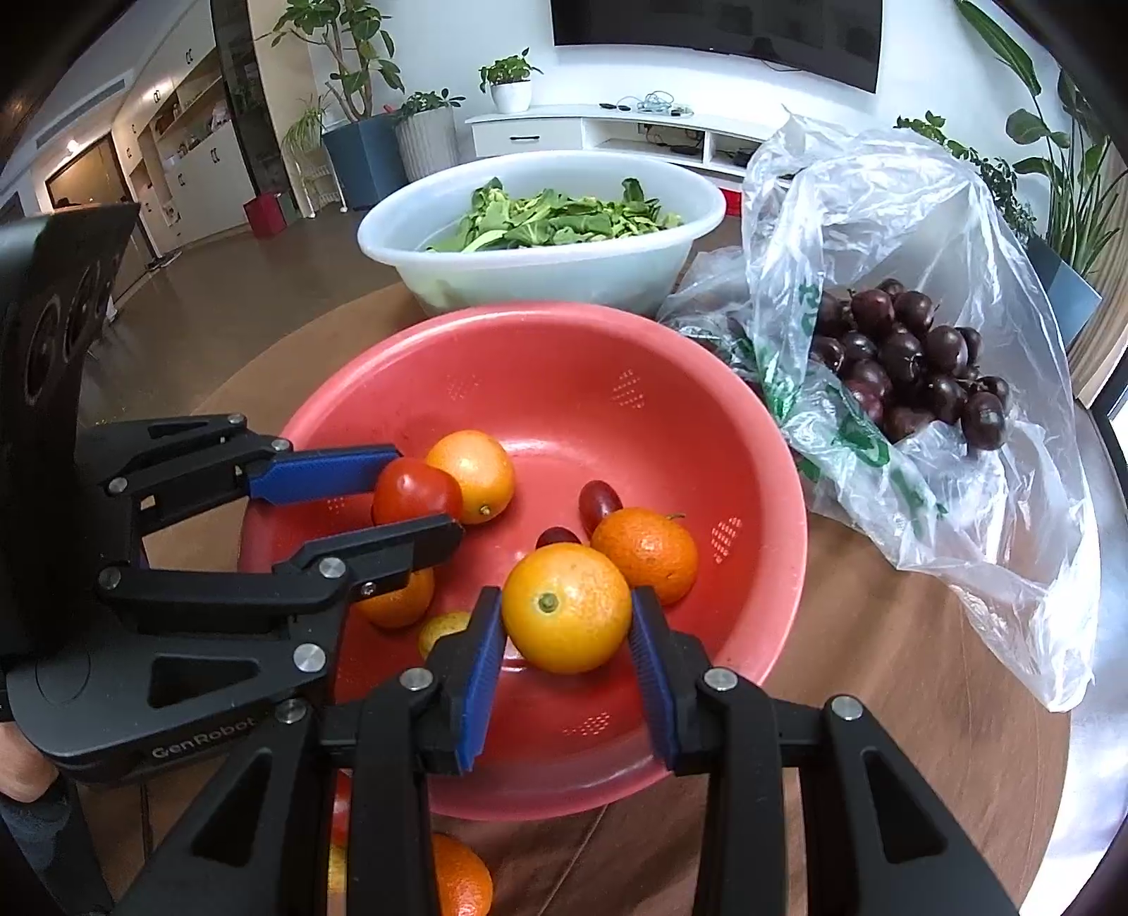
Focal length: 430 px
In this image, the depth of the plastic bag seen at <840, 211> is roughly 15 centimetres.
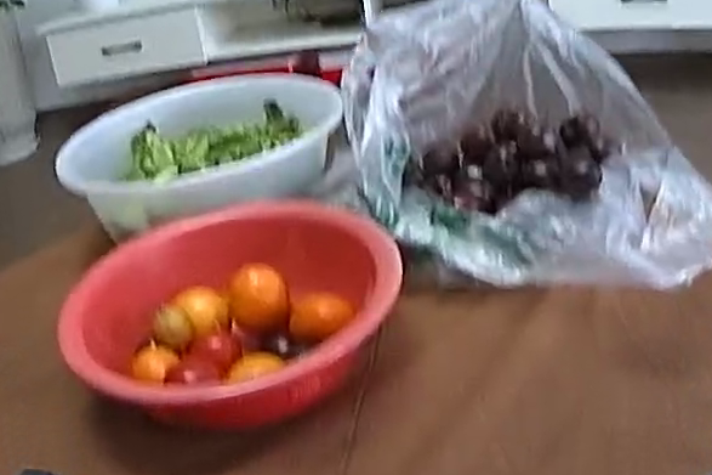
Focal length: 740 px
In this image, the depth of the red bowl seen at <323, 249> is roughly 47 centimetres.
